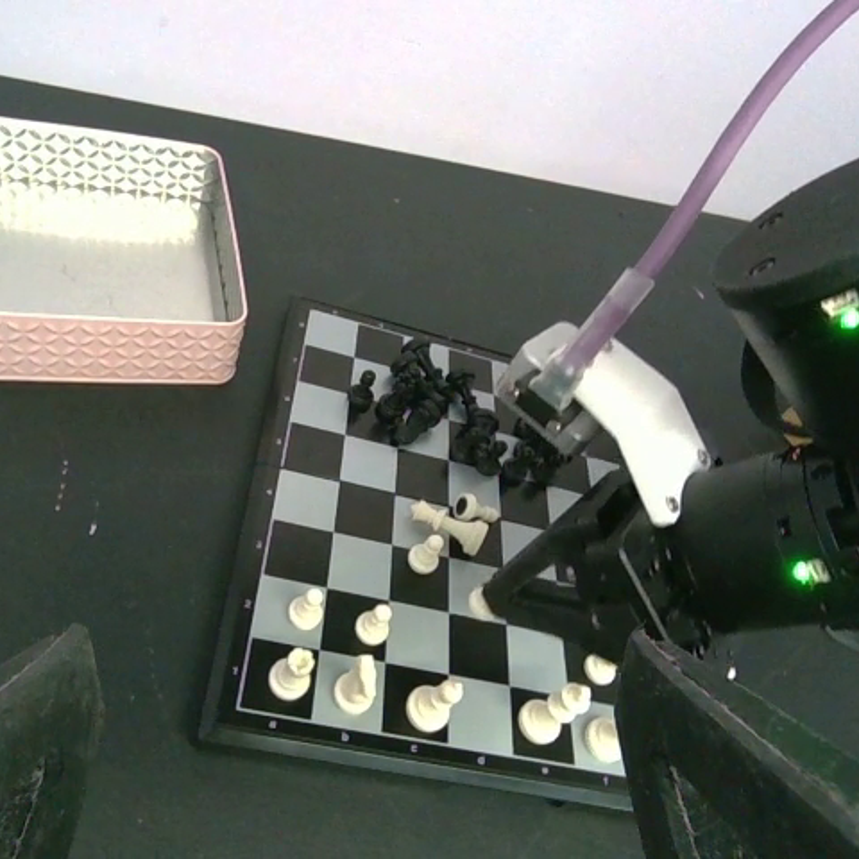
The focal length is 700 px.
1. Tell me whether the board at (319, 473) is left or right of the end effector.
Left
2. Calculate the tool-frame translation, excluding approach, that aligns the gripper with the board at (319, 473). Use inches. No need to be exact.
1 in left, 4 in down
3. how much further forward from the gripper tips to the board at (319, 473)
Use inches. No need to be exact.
~10 in
